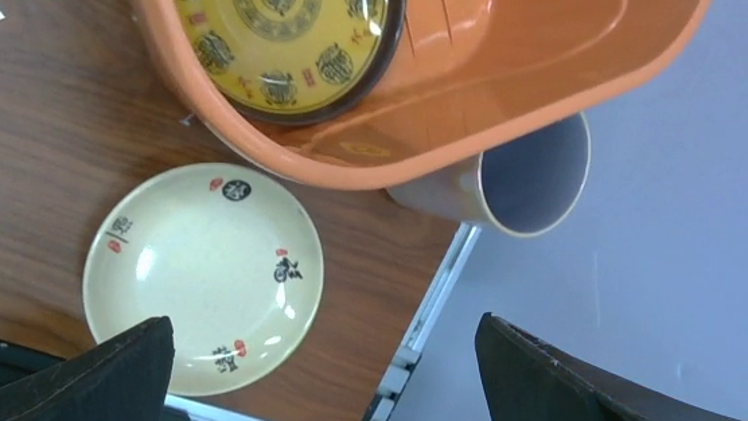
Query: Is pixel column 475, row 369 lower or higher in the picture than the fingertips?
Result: lower
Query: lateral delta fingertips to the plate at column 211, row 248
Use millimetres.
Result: left: 74mm
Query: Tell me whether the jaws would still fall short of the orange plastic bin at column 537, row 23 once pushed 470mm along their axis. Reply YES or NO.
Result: NO
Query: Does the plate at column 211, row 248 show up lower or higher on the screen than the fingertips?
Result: higher
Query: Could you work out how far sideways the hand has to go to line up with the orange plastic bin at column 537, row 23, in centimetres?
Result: right: 13.2cm
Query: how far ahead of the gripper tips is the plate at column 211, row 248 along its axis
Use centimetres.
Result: 14.1cm
